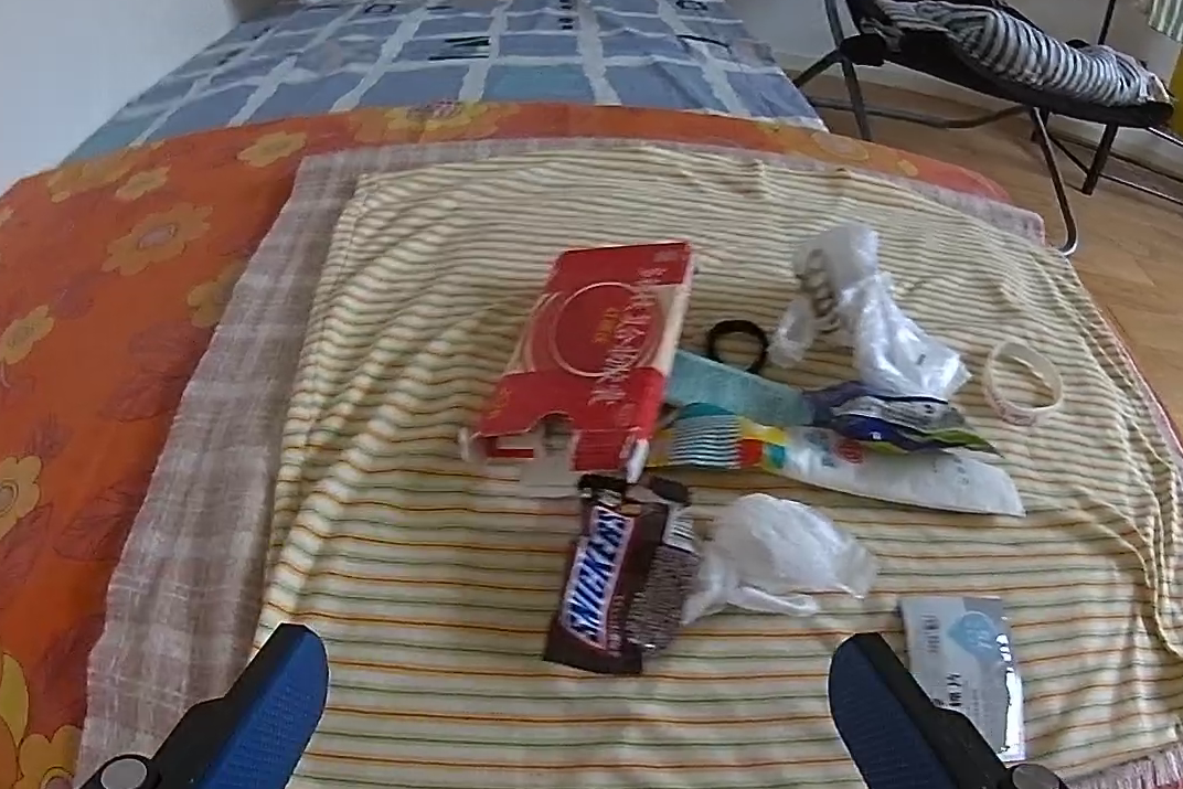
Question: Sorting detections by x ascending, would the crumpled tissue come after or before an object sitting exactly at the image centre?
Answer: After

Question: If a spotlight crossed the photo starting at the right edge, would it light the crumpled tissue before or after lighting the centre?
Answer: Before

